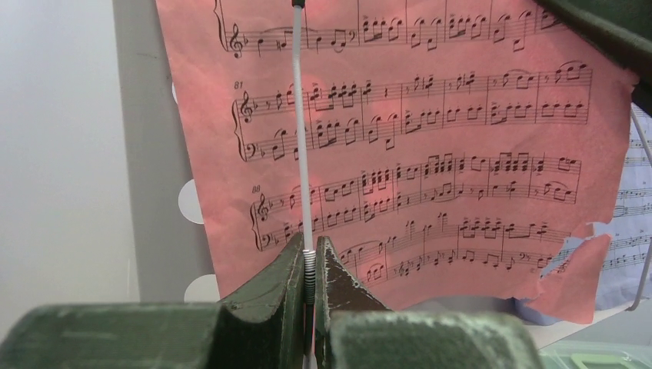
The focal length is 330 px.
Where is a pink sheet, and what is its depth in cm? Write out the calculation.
Pixel: (430, 154)
Opposite edges: (190, 162), (623, 162)
Apparent size = 623 − 190 = 433 px
Physical size ≈ 21.9 cm
Depth = focal length × physical size / apparent size = 330 × 21.9 / 433 = 16.7 cm
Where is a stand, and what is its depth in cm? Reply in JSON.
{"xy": [154, 154], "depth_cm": 15.6}
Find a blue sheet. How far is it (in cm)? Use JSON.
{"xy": [634, 200], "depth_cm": 26.6}
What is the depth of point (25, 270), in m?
0.15
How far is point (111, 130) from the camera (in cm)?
15.1
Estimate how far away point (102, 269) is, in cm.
15.8
